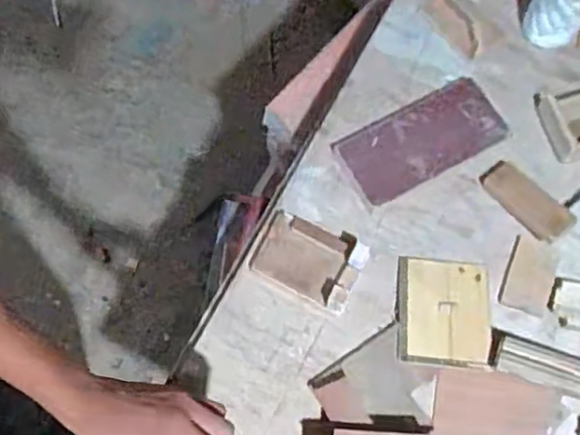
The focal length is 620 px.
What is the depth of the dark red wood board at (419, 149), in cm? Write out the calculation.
Edge pixels: (350, 175), (489, 100)
Actual size ≈ 18.8 cm
Apparent size = √((489 − 350)² + (175 − 100)²) = 158 px
Distance from the camera = focal length × actual size / apparent size = 620 × 18.8 / 158 = 73.8 cm
